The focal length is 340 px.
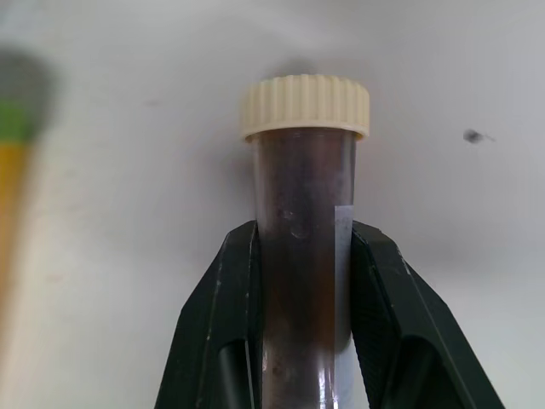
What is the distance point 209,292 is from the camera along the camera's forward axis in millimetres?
67

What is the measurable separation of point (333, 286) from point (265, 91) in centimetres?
4.8

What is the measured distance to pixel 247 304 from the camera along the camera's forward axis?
0.06m

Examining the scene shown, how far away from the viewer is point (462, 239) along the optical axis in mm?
101

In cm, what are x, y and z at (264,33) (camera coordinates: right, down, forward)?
(-0.1, -5.4, 10.7)

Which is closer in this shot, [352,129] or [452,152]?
[352,129]

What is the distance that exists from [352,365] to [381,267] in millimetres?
33

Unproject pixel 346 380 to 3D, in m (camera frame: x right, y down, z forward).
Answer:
(0.020, 0.045, 0.085)

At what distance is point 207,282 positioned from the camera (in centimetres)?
6.9

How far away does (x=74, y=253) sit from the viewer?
0.354ft

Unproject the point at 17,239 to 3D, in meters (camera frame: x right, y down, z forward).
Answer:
(-0.082, 0.011, 0.108)

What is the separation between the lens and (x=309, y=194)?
0.253ft

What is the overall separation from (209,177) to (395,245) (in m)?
0.06

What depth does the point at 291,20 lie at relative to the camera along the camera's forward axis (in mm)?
106

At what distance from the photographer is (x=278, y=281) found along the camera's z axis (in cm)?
8.1

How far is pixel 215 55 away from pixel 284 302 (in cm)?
7.9

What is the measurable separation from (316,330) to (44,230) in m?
0.09

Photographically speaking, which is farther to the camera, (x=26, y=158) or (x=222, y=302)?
(x=26, y=158)

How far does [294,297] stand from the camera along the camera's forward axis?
79 mm

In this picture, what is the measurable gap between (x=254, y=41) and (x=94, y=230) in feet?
0.26

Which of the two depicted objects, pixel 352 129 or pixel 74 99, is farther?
pixel 74 99
